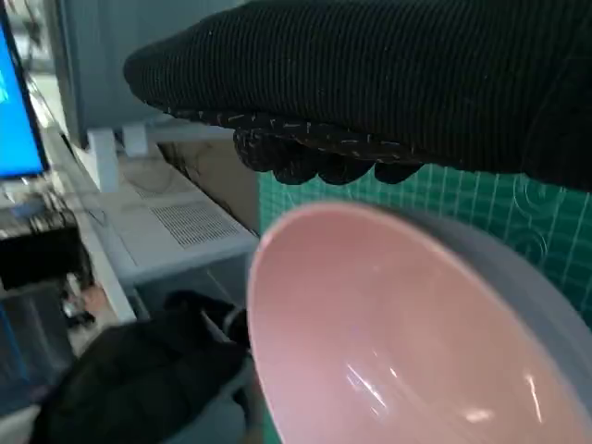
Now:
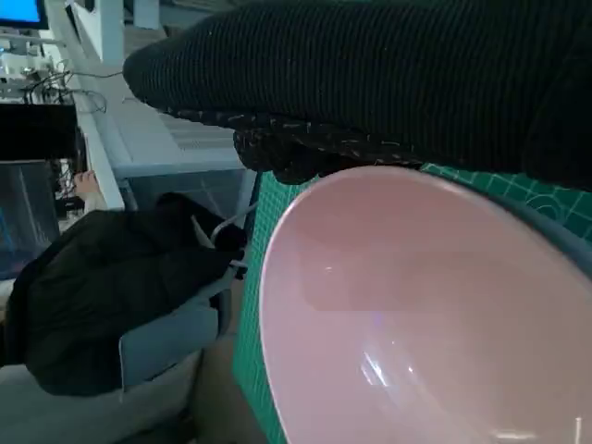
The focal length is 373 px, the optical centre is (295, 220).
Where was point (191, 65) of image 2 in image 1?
on the gripper
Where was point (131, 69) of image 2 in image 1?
on the gripper
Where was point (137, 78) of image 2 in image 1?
on the gripper
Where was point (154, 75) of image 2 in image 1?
on the gripper
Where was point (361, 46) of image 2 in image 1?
on the gripper
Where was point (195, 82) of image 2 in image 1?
on the gripper
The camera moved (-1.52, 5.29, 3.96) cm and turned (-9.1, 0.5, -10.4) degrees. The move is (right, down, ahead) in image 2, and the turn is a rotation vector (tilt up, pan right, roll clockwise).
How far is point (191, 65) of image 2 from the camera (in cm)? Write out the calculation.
Match in image 1: it moves with the camera, so can't triangulate
Depth by eye ≈ 7.1 cm
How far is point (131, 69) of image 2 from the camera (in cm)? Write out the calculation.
Match in image 1: it moves with the camera, so can't triangulate
Depth by eye ≈ 8.2 cm
